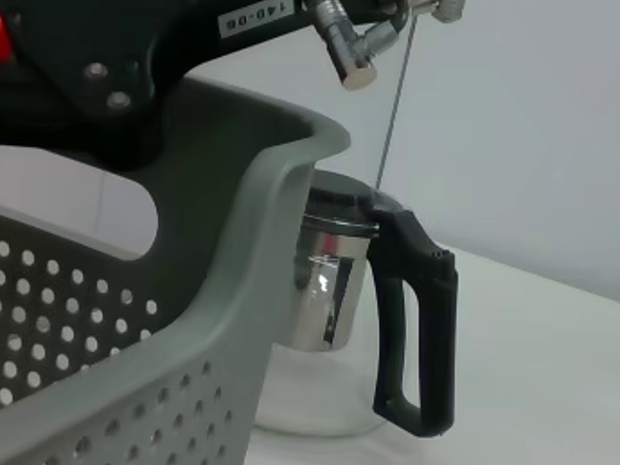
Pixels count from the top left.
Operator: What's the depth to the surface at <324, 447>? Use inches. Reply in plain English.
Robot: Seen from the camera, the surface at <324, 447> lies at a depth of 21.4 inches.
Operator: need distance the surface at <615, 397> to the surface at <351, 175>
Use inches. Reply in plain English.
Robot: A straight line from the surface at <615, 397> to the surface at <351, 175> would be 13.8 inches long.
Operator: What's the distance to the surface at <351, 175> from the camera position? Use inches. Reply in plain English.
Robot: From the lens, the surface at <351, 175> is about 37.9 inches away.
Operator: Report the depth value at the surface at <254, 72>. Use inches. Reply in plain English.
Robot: The photo places the surface at <254, 72> at a depth of 31.9 inches.
